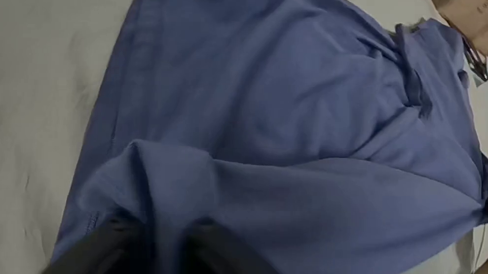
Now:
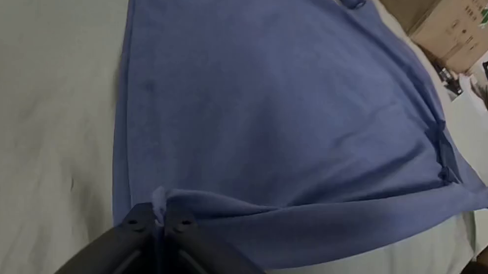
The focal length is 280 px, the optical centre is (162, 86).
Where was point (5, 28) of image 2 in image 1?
out of view
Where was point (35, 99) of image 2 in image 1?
out of view
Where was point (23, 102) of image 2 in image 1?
out of view
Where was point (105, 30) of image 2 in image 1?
out of view
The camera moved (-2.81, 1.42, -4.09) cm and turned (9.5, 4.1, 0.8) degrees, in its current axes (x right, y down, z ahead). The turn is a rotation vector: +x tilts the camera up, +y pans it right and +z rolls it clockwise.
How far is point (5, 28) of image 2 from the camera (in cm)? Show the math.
Match in image 1: out of view, so can't triangulate
Depth ≈ 23.3 cm
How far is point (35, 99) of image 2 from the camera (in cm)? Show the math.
Match in image 1: out of view, so can't triangulate
Depth ≈ 19.9 cm
